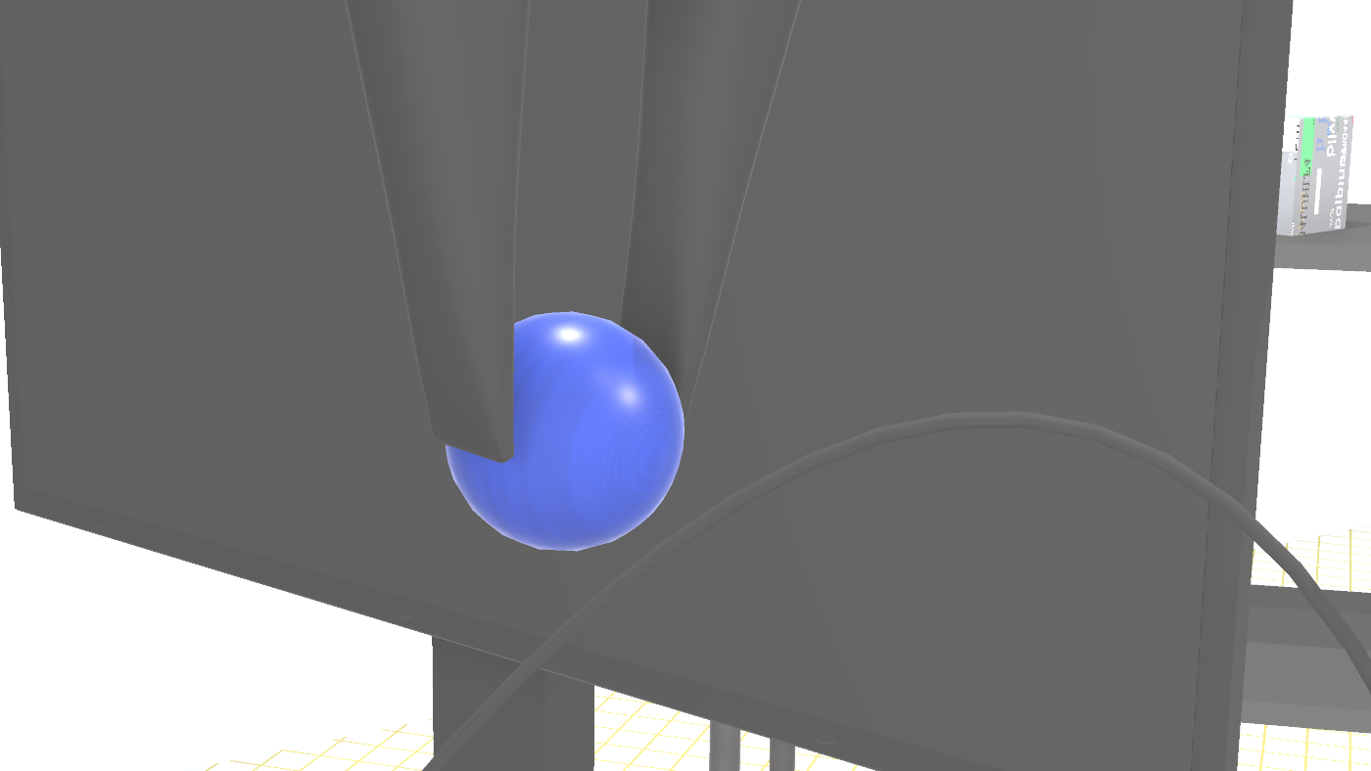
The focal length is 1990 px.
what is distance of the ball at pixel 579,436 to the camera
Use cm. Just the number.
31.1
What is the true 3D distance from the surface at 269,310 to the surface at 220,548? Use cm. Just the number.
10.2
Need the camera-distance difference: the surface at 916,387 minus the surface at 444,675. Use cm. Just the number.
-15.5
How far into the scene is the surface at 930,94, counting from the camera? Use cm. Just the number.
53.3
